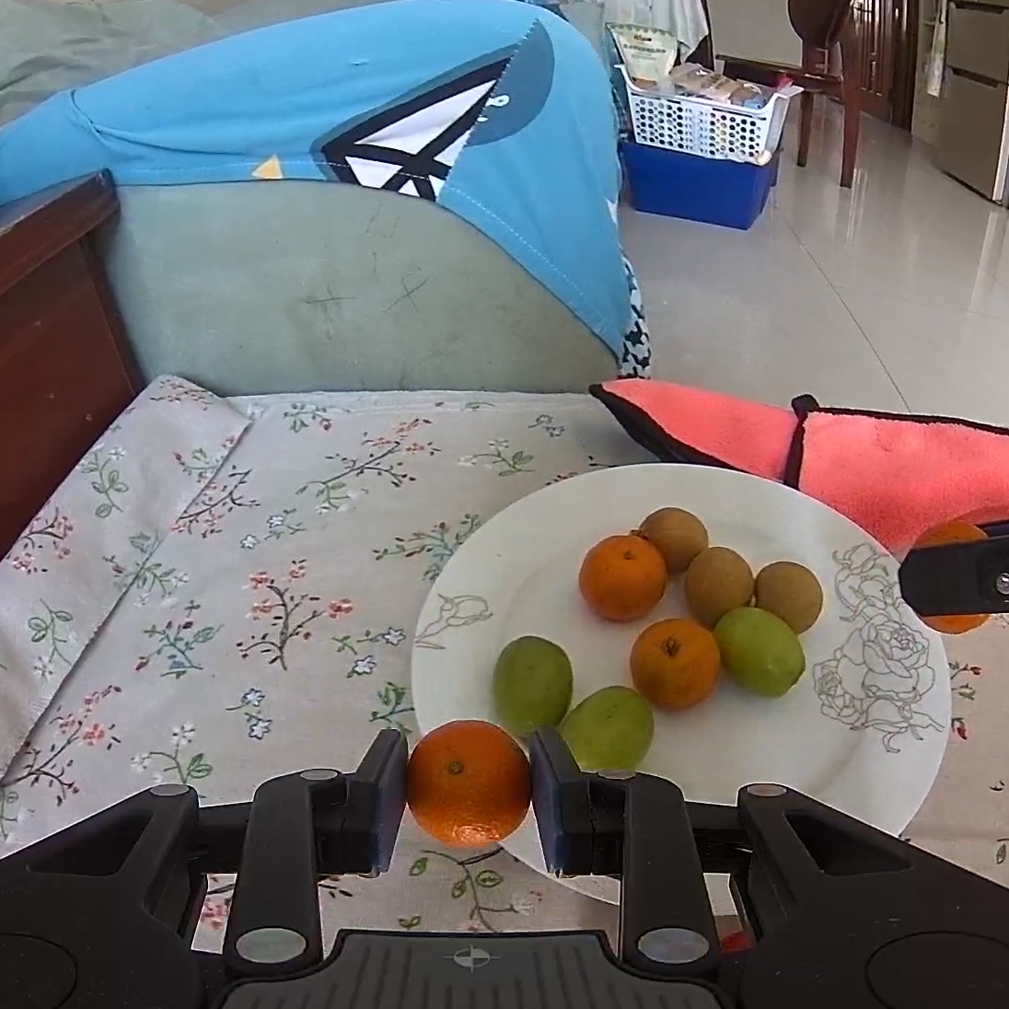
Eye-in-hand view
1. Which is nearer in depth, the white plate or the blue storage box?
white plate
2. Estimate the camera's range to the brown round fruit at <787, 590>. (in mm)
238
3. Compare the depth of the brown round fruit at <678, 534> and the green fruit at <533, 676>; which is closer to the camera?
green fruit
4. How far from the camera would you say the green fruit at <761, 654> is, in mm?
221
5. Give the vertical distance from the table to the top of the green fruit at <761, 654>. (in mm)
30
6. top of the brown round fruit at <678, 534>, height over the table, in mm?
30
